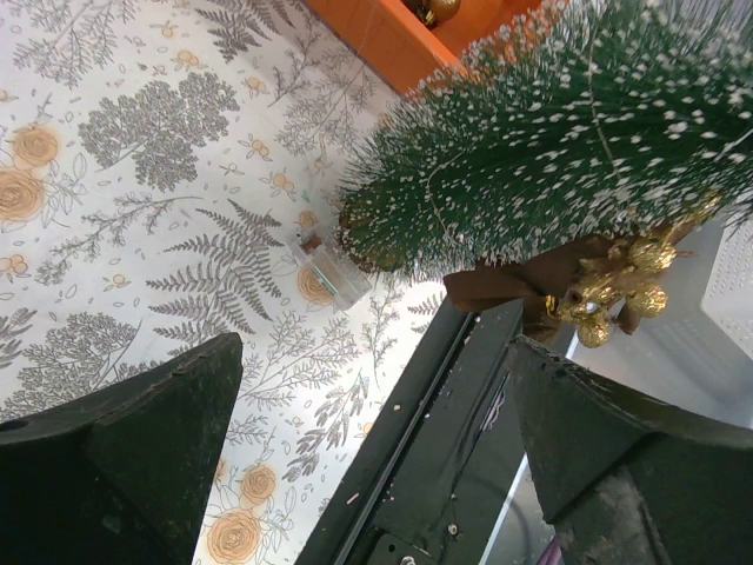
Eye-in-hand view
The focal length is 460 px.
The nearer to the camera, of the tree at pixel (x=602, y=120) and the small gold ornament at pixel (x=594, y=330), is the tree.
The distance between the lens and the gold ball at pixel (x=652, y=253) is 6 inches.
